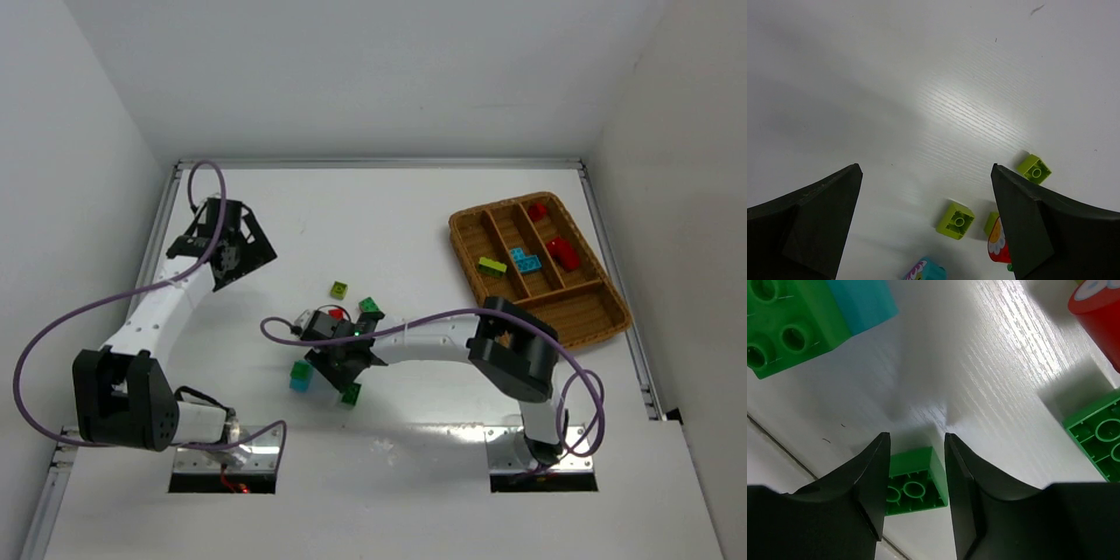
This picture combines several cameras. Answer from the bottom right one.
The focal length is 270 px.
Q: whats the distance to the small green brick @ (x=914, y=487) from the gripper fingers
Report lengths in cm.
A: Distance is 3 cm.
